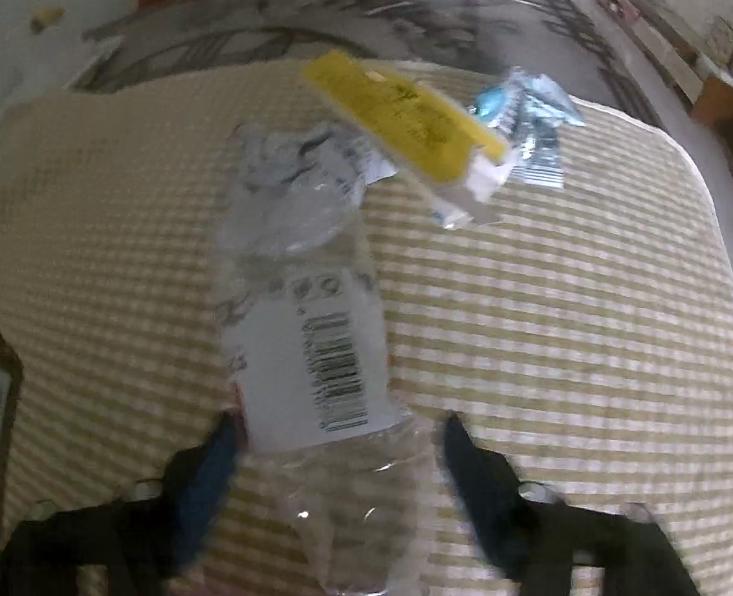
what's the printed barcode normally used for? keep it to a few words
scanning to identify a product

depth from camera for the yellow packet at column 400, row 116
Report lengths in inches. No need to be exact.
6 inches.

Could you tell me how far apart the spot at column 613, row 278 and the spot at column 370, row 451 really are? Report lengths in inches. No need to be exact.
6 inches.

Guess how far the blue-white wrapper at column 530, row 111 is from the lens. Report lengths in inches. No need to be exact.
7 inches.

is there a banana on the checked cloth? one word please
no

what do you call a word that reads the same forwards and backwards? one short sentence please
a word like that is called a palindrome.

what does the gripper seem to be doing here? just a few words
picking up a clear plastic package

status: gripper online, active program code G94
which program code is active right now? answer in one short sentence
the active program code is G94.

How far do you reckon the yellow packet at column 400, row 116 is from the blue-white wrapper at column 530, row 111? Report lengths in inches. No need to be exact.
3 inches.

